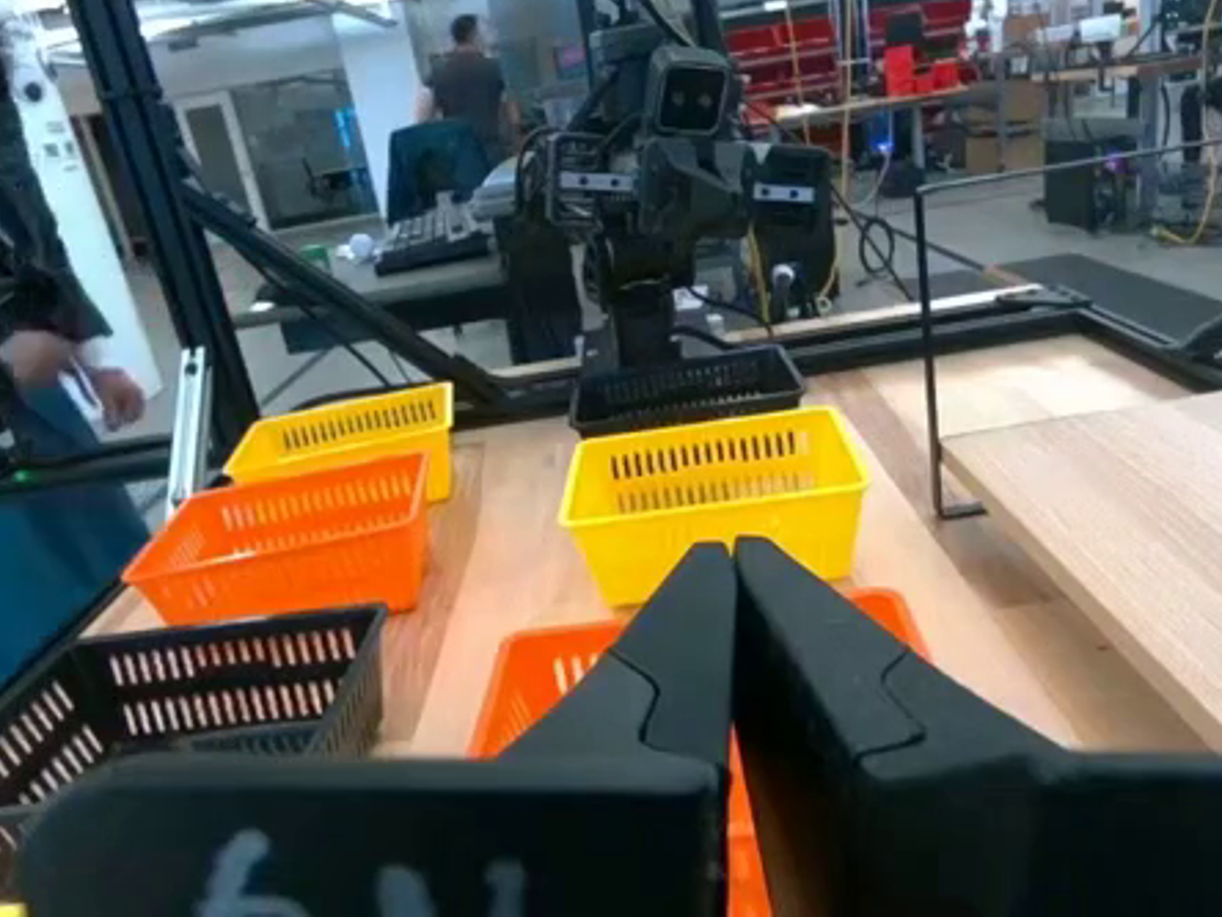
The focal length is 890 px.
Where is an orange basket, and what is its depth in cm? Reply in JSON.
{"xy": [260, 560], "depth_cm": 47.1}
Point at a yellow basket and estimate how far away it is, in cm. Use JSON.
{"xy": [760, 475], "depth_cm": 54.1}
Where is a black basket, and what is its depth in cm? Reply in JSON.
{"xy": [260, 687], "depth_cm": 40.5}
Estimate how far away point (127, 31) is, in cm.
67.2
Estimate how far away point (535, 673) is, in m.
0.347
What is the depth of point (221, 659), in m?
0.404
